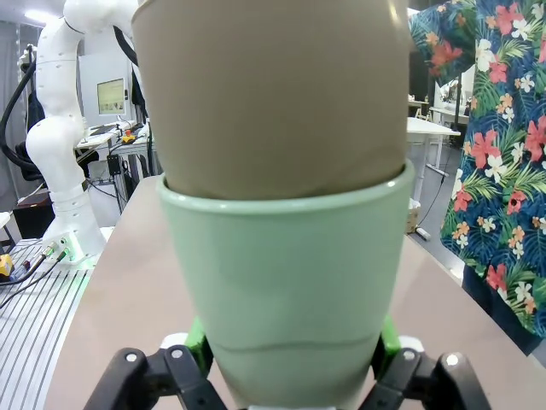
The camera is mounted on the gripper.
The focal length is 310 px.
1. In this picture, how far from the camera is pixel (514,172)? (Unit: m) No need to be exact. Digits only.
0.39
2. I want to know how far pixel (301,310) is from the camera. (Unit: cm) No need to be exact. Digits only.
8
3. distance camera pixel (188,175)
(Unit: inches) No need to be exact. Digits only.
3
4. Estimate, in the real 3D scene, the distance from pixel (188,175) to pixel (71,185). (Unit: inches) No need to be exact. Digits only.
31
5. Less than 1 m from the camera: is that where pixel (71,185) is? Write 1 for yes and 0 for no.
1
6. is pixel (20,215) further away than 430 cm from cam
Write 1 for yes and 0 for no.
0
